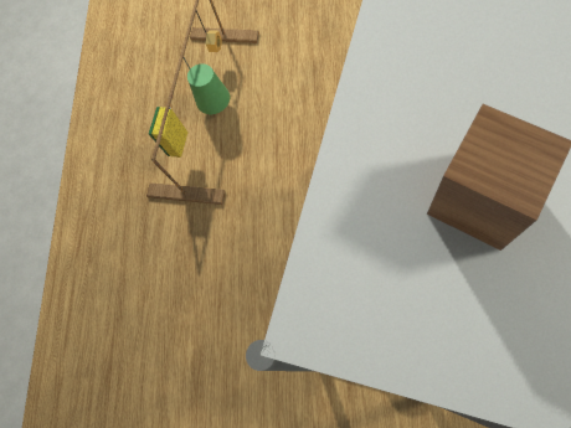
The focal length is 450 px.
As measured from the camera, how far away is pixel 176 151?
0.874 meters

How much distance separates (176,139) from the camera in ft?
2.843

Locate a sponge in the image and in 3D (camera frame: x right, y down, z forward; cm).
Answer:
(169, 133), at (-21.0, -14.7, 83.4)

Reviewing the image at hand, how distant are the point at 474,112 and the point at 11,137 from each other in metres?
2.312

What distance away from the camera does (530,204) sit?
0.227 m

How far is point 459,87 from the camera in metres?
0.323

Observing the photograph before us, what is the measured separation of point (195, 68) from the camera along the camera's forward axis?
89.2 centimetres

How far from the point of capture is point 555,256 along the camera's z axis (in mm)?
276

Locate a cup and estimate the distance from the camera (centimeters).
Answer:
[207, 89], 89.0 centimeters

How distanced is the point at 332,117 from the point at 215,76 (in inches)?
24.37

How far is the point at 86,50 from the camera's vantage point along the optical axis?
1.107 m

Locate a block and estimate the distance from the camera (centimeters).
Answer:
(499, 178), 23.3 centimeters

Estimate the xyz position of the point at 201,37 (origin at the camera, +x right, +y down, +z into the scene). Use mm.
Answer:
(-193, -408, 1056)

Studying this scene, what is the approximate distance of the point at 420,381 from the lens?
0.265 m

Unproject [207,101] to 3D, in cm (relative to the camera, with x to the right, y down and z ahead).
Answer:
(-15.5, -22.6, 91.6)

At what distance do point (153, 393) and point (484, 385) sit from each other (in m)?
0.697

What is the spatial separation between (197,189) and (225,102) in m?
0.189
